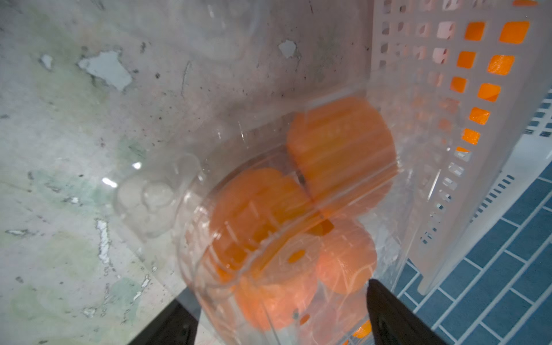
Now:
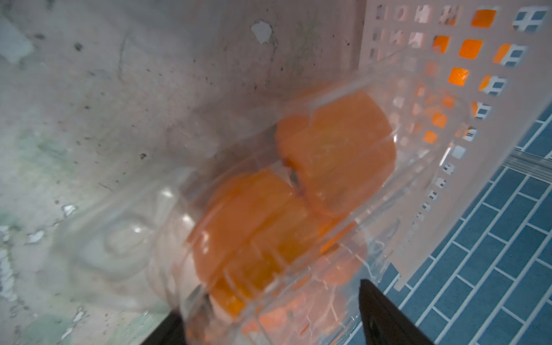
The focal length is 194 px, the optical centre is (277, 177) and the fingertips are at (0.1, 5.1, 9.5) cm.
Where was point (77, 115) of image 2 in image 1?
[154, 124]
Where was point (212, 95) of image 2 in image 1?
[247, 104]
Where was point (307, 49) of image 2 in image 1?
[328, 58]
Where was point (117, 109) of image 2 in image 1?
[179, 118]
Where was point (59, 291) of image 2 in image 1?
[134, 260]
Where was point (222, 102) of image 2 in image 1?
[254, 109]
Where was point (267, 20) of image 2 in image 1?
[291, 39]
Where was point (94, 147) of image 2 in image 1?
[163, 147]
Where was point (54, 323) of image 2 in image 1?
[129, 286]
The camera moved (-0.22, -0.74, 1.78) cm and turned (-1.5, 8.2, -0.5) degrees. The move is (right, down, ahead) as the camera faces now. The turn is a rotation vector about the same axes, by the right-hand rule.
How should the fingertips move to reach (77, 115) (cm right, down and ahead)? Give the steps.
Match in image 1: (154, 124)
Lens distortion: small
Without the rotation = (154, 124) rotated by (1.5, -8.2, 0.5) degrees = (110, 111)
Disparity in x = 110 - 77 = 33 px
Pixels from centre = 110 - 277 = -167 px
Depth = (focal length × move right - pixels from centre × move ahead) / disparity = (194 × (-0.22) - (-167) × 1.78) / 33 = (-42.68 - (-297.26)) / 33 = 254.58 / 33 = 7.7 cm
Right of the camera ≈ -8.0 cm
Down from the camera ≈ -2.3 cm
From the fingertips = (right, down, depth) - fingertips = (-8.0, -2.3, 7.7) - (0.1, 5.1, 9.5) = (-8.1, -7.4, -1.8) cm
Is that point where the fingertips would close? no
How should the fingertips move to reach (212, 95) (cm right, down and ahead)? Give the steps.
Match in image 1: (247, 104)
Lens distortion: small
Without the rotation = (247, 104) rotated by (1.5, -8.2, 0.5) degrees = (218, 95)
Disparity in x = 218 - 212 = 6 px, too small to triangulate
Estimated depth ≈ 10.6 cm
Right of the camera ≈ -3.6 cm
Down from the camera ≈ -4.2 cm
From the fingertips = (right, down, depth) - fingertips = (-3.6, -4.2, 10.6) - (0.1, 5.1, 9.5) = (-3.7, -9.3, 1.1) cm
Is that point where the fingertips would close? no
